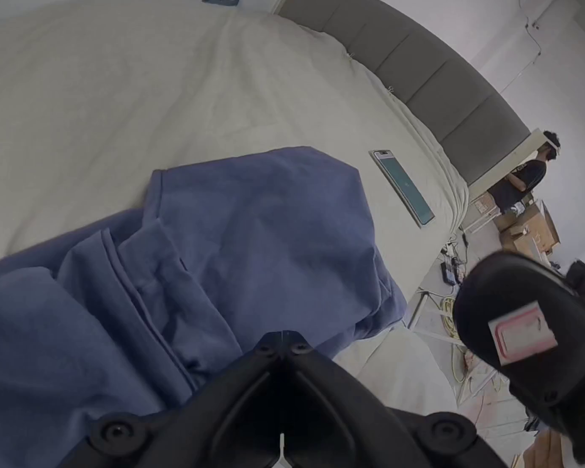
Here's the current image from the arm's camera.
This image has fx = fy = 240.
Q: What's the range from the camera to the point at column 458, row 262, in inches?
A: About 59.8 in from the camera.
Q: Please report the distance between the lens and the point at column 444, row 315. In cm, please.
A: That's 114.1 cm.
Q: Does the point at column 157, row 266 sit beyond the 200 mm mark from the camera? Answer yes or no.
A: no
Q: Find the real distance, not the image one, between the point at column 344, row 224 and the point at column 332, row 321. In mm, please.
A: roughly 73 mm
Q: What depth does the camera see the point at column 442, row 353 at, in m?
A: It's roughly 1.118 m from the lens.
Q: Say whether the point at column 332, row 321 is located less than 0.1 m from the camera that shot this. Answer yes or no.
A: no
